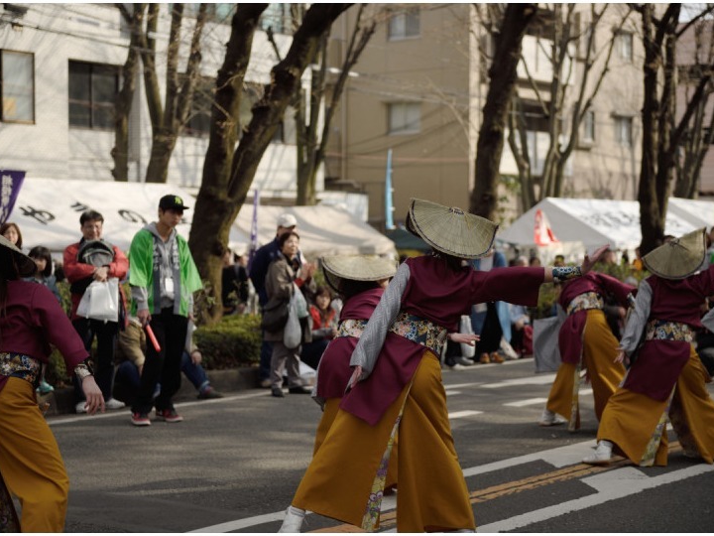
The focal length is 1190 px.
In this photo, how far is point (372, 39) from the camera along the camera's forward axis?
130ft

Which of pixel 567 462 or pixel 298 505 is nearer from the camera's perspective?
pixel 298 505

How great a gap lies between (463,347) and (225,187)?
379cm

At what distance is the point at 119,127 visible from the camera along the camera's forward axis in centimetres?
2411

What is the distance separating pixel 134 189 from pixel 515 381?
395 inches

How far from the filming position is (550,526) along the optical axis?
22.4ft

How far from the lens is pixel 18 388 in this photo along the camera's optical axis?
5534 mm

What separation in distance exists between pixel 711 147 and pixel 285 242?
4567cm

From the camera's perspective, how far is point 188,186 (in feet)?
104

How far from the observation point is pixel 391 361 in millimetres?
6274

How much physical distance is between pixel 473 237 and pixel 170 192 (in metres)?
16.5

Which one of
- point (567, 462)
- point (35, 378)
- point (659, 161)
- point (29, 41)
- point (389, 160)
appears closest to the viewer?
point (35, 378)

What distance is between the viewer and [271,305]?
495 inches

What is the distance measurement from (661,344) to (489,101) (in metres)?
9.60

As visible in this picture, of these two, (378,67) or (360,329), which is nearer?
(360,329)

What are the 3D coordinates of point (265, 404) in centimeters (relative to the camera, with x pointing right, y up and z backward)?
(-92, -137, -1198)

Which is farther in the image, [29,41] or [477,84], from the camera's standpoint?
[477,84]

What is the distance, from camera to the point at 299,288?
523 inches

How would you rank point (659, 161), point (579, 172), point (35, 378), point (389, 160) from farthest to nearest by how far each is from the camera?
point (579, 172) > point (389, 160) > point (659, 161) > point (35, 378)

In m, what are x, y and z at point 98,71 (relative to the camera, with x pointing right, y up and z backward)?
(-6.36, 4.82, -29.29)

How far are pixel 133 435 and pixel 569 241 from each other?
19029 millimetres

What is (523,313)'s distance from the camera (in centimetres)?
1806

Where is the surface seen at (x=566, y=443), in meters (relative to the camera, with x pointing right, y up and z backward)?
(1.72, -1.44, -9.79)
